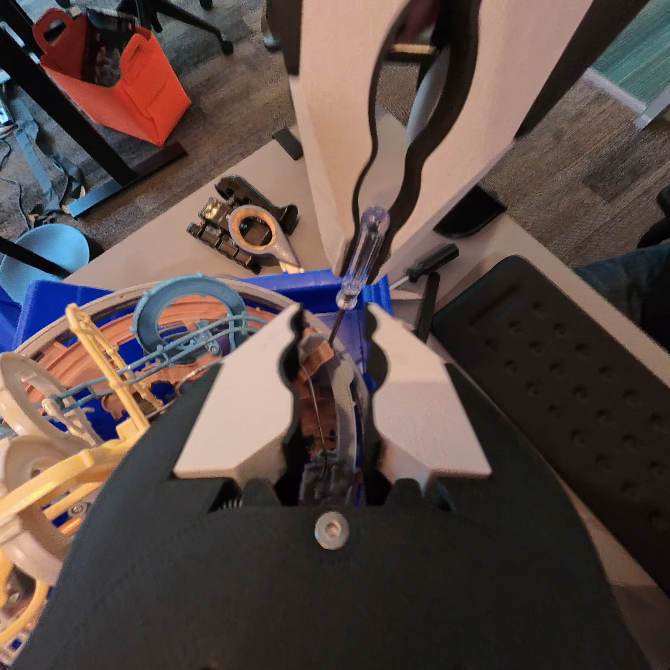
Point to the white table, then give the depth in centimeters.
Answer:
(163, 246), 28.9 centimeters

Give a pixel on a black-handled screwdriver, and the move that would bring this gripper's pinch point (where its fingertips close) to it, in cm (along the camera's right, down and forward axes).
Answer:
(431, 257), offset (8.7, -5.4, 10.2)

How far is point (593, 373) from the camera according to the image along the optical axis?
0.692 ft

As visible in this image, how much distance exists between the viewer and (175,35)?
4.949 feet

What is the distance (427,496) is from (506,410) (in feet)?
0.632

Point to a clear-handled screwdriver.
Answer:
[362,250]

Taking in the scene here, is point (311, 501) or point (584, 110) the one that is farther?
point (584, 110)

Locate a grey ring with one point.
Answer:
(250, 228)

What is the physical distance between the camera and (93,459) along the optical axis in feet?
0.288

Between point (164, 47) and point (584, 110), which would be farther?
point (164, 47)

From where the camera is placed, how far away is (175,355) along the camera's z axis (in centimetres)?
15.0

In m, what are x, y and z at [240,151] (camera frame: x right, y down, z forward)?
(-0.431, -0.841, 1.288)

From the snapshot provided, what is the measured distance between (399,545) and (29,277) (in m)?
1.646

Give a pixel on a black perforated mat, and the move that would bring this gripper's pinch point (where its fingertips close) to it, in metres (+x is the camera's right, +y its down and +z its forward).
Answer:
[561,362], offset (0.174, 0.037, 0.064)

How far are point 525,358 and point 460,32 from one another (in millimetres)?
213

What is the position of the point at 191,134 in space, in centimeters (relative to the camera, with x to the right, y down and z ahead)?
(-68.1, -94.7, 133.1)

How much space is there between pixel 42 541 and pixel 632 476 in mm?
312

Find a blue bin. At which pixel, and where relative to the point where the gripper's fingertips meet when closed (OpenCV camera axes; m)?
(308, 282), offset (-0.020, -0.024, 0.060)

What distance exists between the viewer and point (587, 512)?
0.685 ft

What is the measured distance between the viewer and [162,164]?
126.3 centimetres

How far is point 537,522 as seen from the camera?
0.176 feet

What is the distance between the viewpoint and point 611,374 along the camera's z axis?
209mm

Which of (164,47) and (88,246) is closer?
(88,246)
